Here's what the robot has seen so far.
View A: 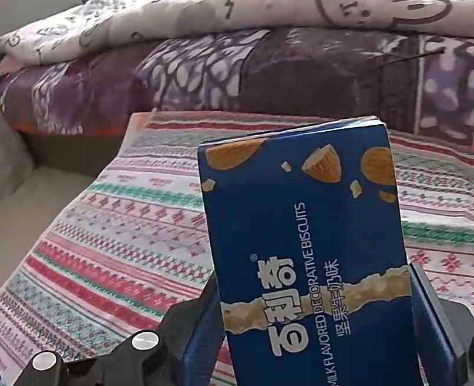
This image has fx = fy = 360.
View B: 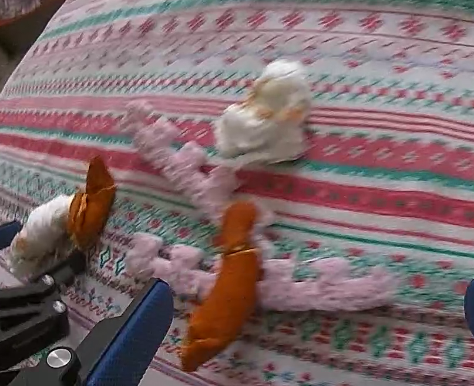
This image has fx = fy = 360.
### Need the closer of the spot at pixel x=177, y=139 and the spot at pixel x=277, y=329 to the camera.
spot at pixel x=277, y=329

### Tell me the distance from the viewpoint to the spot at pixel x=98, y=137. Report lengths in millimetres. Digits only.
285

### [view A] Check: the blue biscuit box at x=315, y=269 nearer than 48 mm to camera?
No.

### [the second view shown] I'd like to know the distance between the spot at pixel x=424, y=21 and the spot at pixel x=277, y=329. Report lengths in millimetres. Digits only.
213

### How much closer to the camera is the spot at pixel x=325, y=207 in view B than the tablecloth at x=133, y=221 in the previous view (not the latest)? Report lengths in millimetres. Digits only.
252

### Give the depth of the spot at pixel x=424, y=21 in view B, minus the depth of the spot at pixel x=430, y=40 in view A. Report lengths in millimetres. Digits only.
-208

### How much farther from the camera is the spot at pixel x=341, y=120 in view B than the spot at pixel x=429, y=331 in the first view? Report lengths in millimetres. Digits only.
122

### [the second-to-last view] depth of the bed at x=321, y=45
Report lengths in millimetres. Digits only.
483

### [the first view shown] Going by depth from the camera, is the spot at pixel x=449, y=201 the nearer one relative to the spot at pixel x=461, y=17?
Yes.

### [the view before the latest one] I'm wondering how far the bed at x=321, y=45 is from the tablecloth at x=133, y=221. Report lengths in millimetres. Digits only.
351

